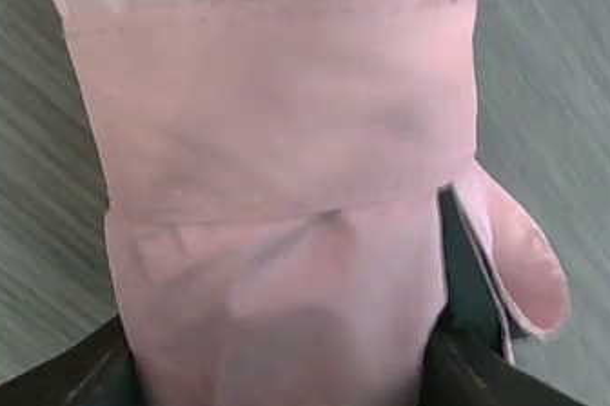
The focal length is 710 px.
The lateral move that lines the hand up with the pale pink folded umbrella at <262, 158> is 0.1 in left.
